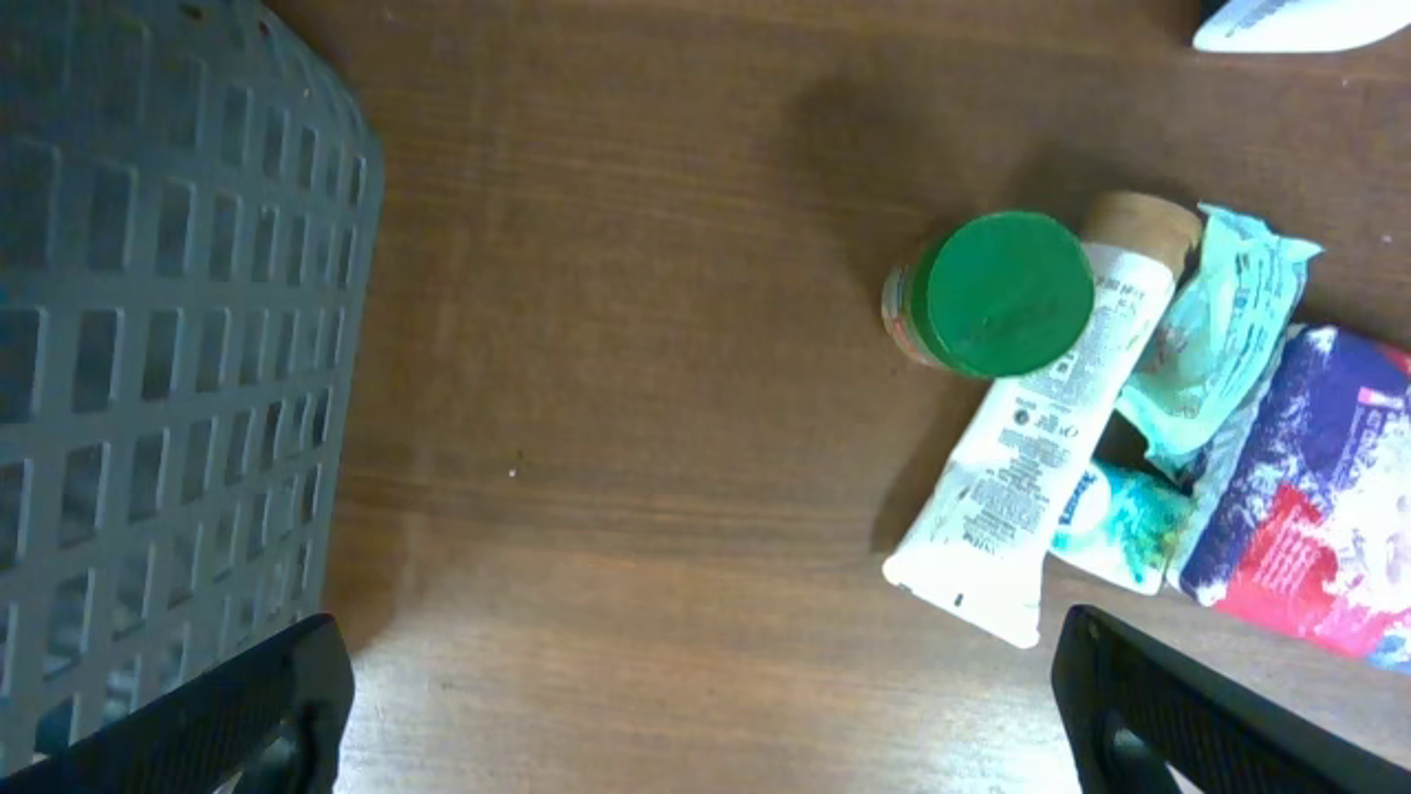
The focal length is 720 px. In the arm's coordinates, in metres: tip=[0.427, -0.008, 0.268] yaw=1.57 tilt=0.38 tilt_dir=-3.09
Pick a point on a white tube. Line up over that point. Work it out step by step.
White tube: at (966, 561)
Where the gripper would land: (718, 424)
Gap right in the image ≈ 0.120 m
Gap up in the image ≈ -0.063 m
Image right, in the arm's axes = (cos(yaw), sin(yaw)) = (cos(1.57), sin(1.57)) = (0.001, 1.000)
Image up, in the arm's axes = (-sin(yaw), cos(yaw)) = (-1.000, 0.001)
Move = gap right × image right + gap up × image up = 0.120 × (0.001, 1.000) + (-0.063) × (-1.000, 0.001) = (0.063, 0.120) m
Goal = tip + move = (0.427, -0.008) + (0.063, 0.120) = (0.490, 0.112) m
Distance to move = √(0.063² + 0.120²) = 0.136 m
Lined up before the move (within 0.02 m)? 0.136 ≥ 0.02, so no
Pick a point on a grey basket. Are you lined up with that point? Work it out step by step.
Grey basket: at (192, 155)
Where the gripper would land: (718, 424)
Gap right in the image ≈ -0.157 m
Gap up in the image ≈ 0.097 m
Image right, in the arm's axes = (cos(yaw), sin(yaw)) = (cos(1.57), sin(1.57)) = (0.001, 1.000)
Image up, in the arm's axes = (-sin(yaw), cos(yaw)) = (-1.000, 0.001)
Move = gap right × image right + gap up × image up = -0.157 × (0.001, 1.000) + 0.097 × (-1.000, 0.001) = (-0.097, -0.157) m
Goal = tip + move = (0.427, -0.008) + (-0.097, -0.157) = (0.330, -0.165) m
Distance to move = √((-0.097)² + (-0.157)²) = 0.185 m
Lined up (within 0.02 m)? 0.185 ≥ 0.02, so no
